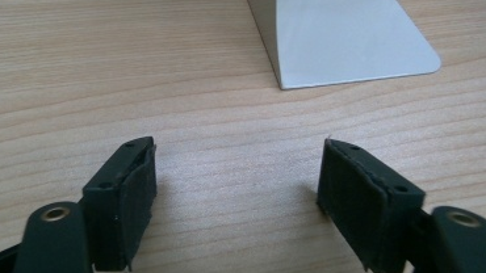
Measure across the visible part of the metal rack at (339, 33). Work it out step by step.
Physical size ≈ 8.7 cm
Edge pixels: (262, 36), (423, 36)
Size in the image = 423 - 262 = 161 px
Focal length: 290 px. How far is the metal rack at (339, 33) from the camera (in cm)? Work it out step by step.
Distance from the camera = focal length * physical size / size in the image = 290 * 8.7 / 161 = 15.7 cm
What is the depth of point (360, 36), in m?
0.151
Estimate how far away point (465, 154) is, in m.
0.115
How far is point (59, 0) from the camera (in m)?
0.164
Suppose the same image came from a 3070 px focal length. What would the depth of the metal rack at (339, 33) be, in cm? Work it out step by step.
Distance from the camera = focal length * physical size / size in the image = 3070 * 8.7 / 161 = 165.9 cm
